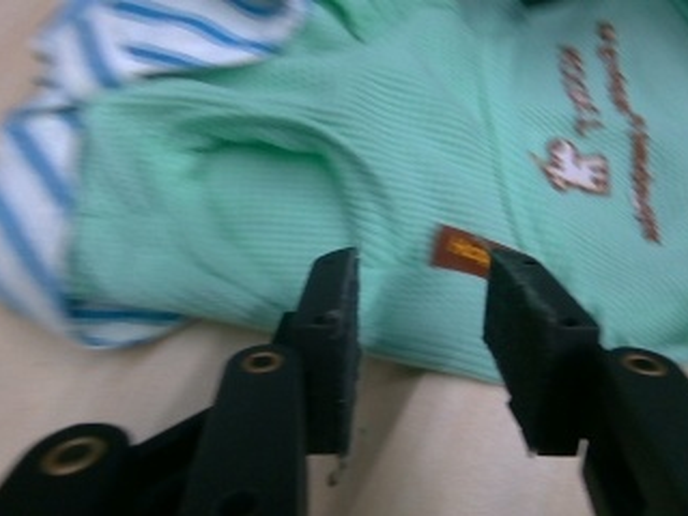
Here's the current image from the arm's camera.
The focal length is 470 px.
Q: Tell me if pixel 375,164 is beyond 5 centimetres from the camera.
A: yes
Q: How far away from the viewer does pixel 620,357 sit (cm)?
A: 6.5 centimetres
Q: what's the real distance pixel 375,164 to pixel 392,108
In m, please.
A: 0.028 metres
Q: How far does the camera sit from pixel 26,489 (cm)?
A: 5.2 centimetres
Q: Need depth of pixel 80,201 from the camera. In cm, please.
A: 12.7 centimetres
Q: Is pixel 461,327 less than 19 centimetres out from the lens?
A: yes
